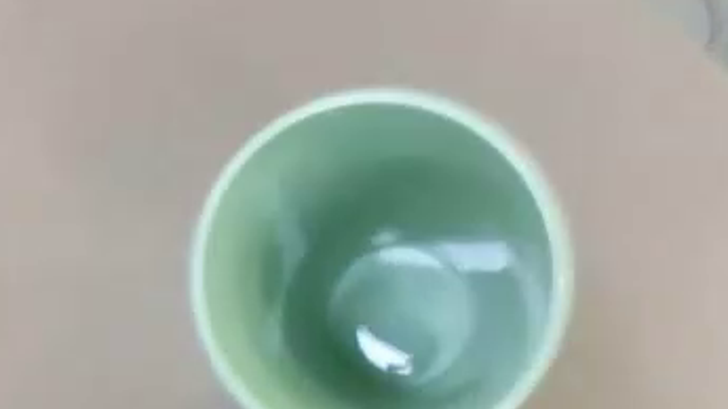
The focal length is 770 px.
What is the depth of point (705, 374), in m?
0.302
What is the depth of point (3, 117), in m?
0.374
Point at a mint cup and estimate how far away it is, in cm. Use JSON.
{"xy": [385, 260], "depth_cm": 32.9}
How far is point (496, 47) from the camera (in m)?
0.329
